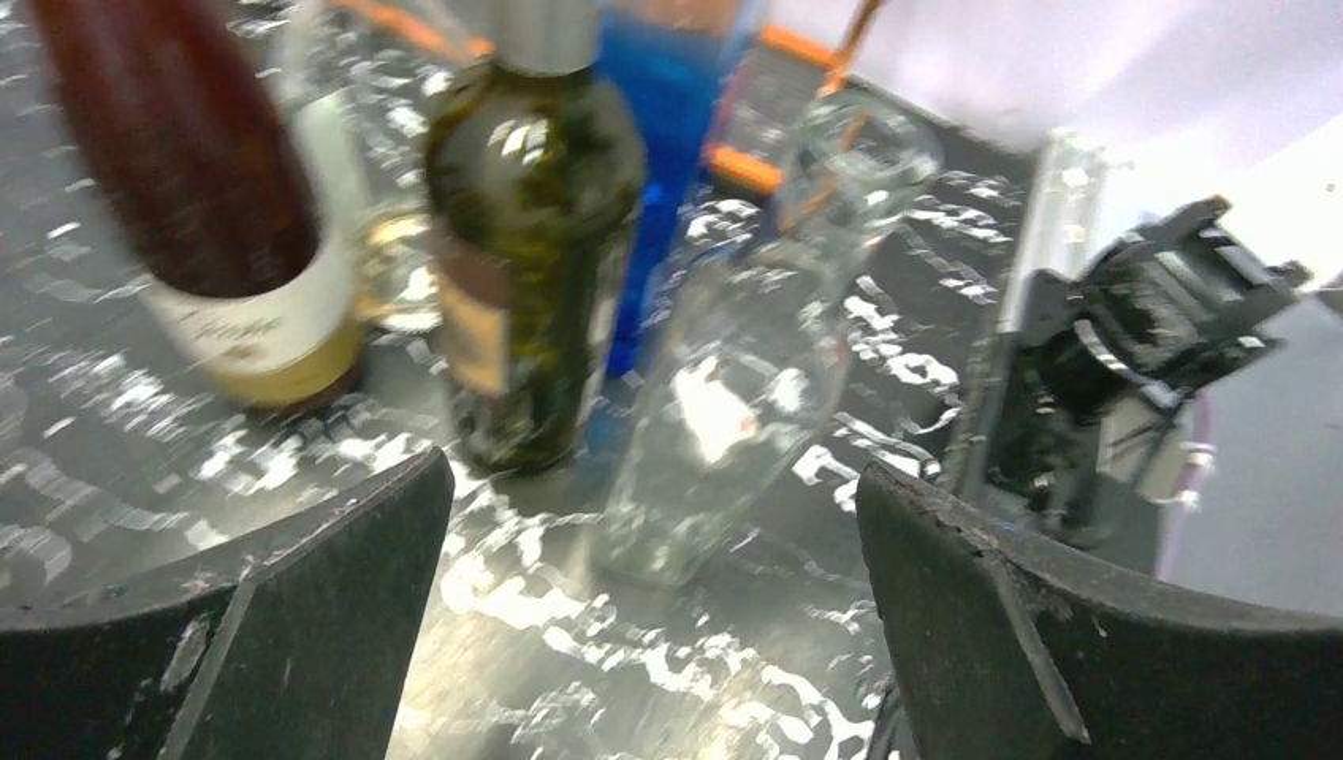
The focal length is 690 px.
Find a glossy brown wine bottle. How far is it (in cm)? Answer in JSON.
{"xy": [160, 95], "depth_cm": 20.2}
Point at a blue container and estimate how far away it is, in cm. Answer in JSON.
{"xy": [678, 43], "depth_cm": 23.8}
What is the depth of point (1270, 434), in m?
0.486
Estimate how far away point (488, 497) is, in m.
0.350
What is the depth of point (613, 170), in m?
0.211
